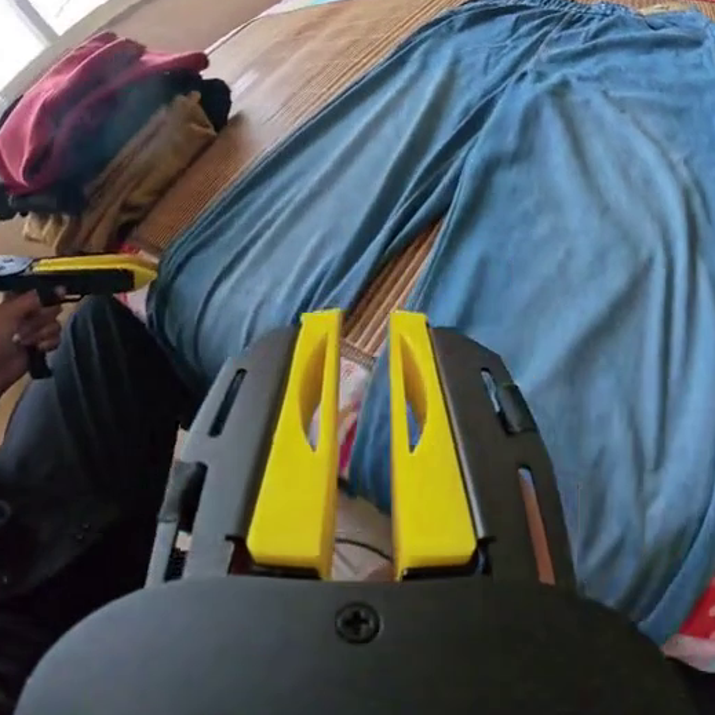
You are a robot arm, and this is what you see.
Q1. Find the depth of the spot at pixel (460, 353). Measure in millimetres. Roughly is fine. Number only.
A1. 100

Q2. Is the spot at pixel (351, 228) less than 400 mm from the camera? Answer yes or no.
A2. Yes.

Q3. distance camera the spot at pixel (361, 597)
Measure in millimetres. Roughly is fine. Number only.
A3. 50

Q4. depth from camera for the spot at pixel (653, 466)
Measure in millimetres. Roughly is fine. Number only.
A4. 155

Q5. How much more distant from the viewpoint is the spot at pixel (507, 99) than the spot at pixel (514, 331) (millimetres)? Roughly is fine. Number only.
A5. 83

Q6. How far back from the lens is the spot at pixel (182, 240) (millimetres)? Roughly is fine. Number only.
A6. 379

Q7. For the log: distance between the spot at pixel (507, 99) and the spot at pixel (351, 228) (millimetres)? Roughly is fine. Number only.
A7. 203

